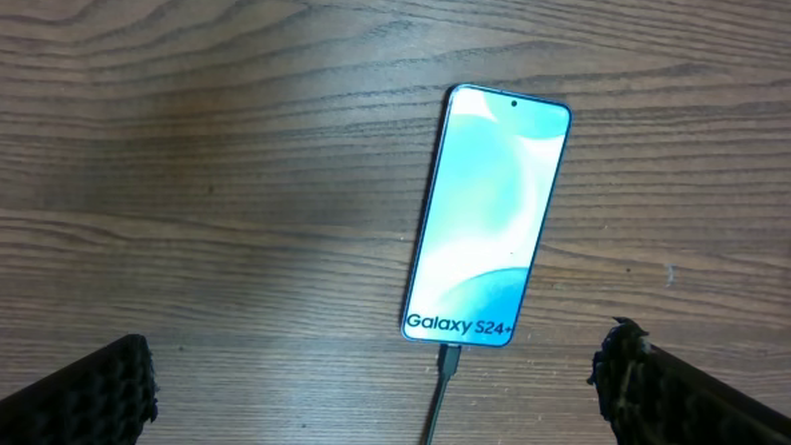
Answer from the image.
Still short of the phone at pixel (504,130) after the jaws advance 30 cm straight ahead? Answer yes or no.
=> No
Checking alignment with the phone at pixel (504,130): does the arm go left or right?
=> Right
